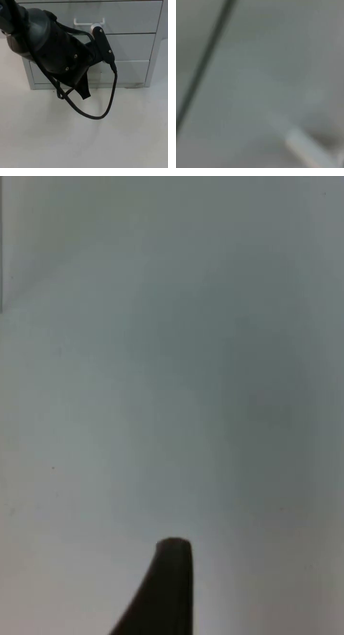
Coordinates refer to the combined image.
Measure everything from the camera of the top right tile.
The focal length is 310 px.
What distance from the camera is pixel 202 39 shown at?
0.330ft

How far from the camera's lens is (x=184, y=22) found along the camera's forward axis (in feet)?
0.311

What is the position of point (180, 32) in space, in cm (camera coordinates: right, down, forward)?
(-2.4, -1.6, 9.6)

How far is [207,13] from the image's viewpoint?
0.096 m

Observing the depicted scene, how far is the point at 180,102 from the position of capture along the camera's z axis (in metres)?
0.110

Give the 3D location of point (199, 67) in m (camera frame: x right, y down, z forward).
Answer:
(-0.020, -0.006, 0.105)

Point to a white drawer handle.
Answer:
(321, 164)

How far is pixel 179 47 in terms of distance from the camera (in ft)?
0.323

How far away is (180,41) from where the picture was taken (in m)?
0.097

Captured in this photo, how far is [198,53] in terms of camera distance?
4.03 inches

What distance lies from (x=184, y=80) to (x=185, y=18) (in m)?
0.022

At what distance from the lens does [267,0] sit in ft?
0.340
